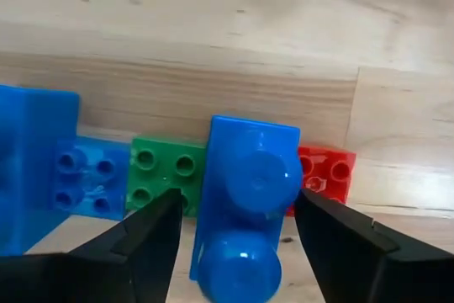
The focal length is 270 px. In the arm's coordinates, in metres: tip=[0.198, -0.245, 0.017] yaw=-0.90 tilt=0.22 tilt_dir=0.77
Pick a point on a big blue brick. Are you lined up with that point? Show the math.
Big blue brick: pixel (0, 176)
Where the gripper would land: (241, 199)
Error right in the picture ≈ -0.085 m
Error up in the picture ≈ 0.012 m
Picture right, in the arm's axes = (cos(yaw), sin(yaw)) = (cos(-0.90), sin(-0.90)) = (0.622, -0.783)
Picture up, in the arm's axes = (-sin(yaw), cos(yaw)) = (0.783, 0.622)
Move = error right × picture right + error up × picture up = -0.085 × (0.622, -0.783) + 0.012 × (0.783, 0.622) = (-0.043, 0.074) m
New position = tip + move = (0.198, -0.245) + (-0.043, 0.074) = (0.155, -0.171) m
Length of the move = √((-0.043)² + 0.074²) = 0.086 m
Lined up (within 0.02 m)? 0.086 ≥ 0.02, so no
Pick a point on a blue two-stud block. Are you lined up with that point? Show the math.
Blue two-stud block: pixel (249, 198)
Where the gripper would land: (241, 199)
Error right in the picture ≈ 0.000 m
Error up in the picture ≈ 0.009 m
Picture right, in the arm's axes = (cos(yaw), sin(yaw)) = (cos(-0.90), sin(-0.90)) = (0.622, -0.783)
Picture up, in the arm's axes = (-sin(yaw), cos(yaw)) = (0.783, 0.622)
Move = error right × picture right + error up × picture up = 0.000 × (0.622, -0.783) + 0.009 × (0.783, 0.622) = (0.007, 0.006) m
New position = tip + move = (0.198, -0.245) + (0.007, 0.006) = (0.205, -0.239) m
Length of the move = √(0.007² + 0.006²) = 0.009 m
Lined up (within 0.02 m)? 0.009 < 0.02, so yes
